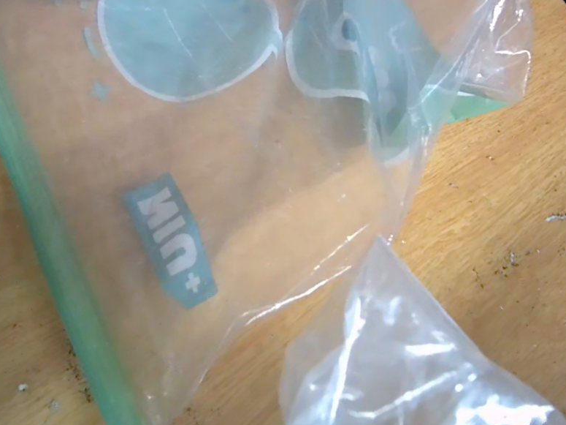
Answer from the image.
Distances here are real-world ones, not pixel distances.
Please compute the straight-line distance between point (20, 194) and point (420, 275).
211 millimetres
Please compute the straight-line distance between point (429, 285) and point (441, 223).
41 millimetres
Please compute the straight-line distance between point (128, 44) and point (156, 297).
133 millimetres
